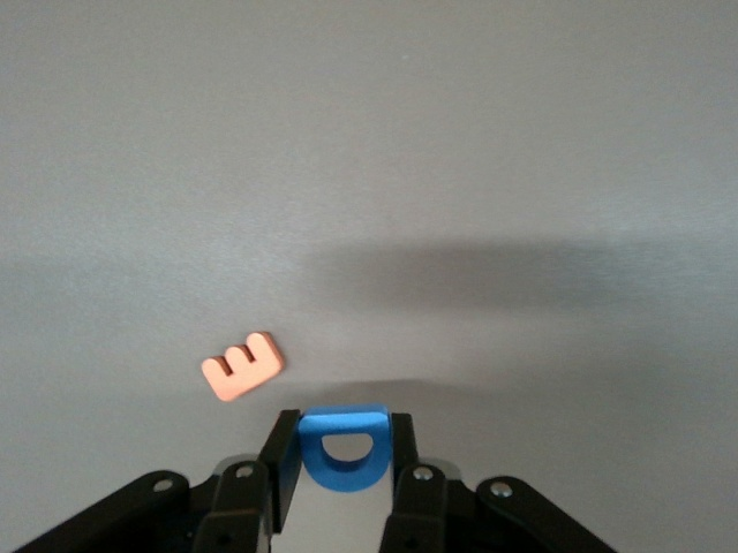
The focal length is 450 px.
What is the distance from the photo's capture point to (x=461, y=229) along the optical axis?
7.73 inches

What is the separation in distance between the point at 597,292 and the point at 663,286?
0.03 meters

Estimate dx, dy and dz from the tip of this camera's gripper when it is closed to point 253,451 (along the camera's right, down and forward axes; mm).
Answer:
(-44, 15, 39)

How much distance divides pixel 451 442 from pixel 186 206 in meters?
0.16

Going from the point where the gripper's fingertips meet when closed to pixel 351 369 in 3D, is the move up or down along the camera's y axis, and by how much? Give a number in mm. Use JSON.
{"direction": "up", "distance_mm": 23}

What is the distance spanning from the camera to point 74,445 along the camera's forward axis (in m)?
0.21

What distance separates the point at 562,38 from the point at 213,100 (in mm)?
155

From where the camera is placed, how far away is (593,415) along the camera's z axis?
197 millimetres

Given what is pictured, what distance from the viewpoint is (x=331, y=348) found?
200mm

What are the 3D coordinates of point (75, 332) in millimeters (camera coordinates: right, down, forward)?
(-137, 24, 204)

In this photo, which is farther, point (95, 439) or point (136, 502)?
point (95, 439)

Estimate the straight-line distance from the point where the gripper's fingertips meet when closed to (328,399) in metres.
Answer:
0.04

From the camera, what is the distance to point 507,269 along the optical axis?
0.20 m

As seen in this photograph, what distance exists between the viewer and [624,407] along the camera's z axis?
0.644 feet

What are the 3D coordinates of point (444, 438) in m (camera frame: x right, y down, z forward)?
(0.032, 0.070, 0.200)

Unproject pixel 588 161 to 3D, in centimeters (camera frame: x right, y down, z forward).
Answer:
(9.4, -5.2, 19.3)

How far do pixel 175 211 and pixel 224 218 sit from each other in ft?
0.07

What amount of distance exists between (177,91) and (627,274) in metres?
0.22

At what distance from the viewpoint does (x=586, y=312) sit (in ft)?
0.64

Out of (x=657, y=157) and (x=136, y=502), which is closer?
(x=136, y=502)

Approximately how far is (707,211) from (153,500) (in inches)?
9.06

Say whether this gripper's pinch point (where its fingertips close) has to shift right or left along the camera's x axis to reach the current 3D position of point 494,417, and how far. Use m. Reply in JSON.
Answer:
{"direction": "right", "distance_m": 0.065}

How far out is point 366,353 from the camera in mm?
200

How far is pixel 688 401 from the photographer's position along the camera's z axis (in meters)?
0.20
